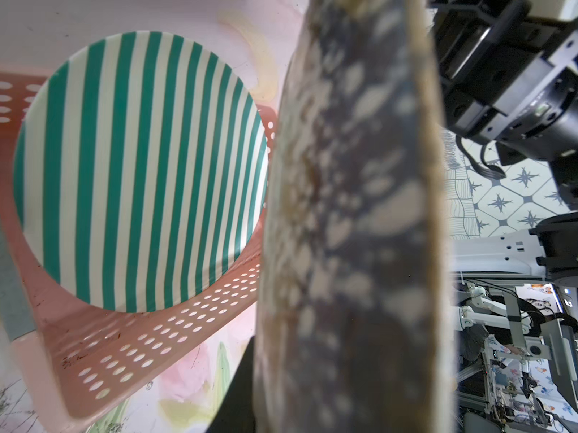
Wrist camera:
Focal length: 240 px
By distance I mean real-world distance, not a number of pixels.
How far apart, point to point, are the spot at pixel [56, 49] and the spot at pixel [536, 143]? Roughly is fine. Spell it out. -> Forty-one centimetres
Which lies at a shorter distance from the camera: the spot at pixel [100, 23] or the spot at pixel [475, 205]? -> The spot at pixel [100, 23]
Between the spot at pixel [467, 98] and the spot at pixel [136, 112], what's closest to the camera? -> The spot at pixel [467, 98]
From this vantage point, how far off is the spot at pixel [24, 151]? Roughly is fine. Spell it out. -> Fourteen centimetres
